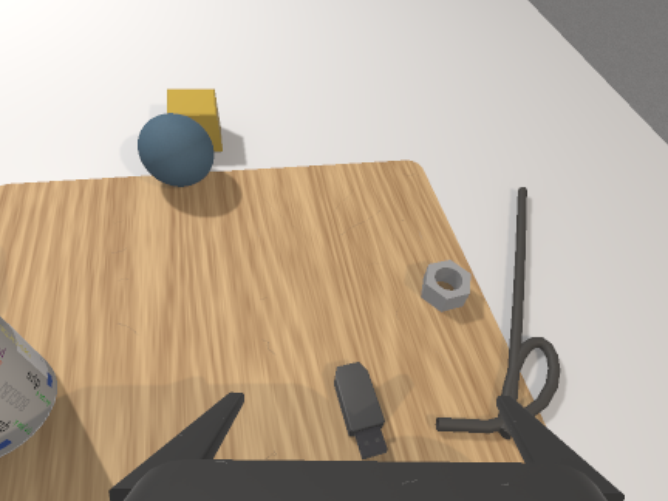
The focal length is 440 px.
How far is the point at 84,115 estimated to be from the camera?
0.345 metres

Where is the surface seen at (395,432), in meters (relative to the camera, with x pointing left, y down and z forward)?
(-0.030, 0.088, 0.204)

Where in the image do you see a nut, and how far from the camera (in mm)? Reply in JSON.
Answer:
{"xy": [449, 277], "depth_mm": 261}

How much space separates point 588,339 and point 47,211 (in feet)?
1.075

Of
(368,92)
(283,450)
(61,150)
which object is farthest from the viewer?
(368,92)

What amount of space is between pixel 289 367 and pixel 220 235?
98 mm

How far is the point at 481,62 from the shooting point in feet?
1.481

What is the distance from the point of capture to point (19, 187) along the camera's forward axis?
0.293m

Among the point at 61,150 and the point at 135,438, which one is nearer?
the point at 135,438

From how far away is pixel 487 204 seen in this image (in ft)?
1.035

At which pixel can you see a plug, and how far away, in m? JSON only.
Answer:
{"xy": [361, 408], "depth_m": 0.201}

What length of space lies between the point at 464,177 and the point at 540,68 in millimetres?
211

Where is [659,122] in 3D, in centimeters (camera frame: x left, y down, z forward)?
(-152.0, -59.4, 198.9)

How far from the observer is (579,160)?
0.360 m

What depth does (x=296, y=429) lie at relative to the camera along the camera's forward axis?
20.3 centimetres

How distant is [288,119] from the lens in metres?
0.362

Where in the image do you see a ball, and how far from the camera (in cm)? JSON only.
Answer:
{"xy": [175, 150], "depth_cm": 27.2}

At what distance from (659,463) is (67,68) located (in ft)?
1.560

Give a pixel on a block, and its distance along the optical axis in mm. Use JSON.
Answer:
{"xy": [198, 110], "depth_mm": 308}

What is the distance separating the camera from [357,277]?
26.4 centimetres
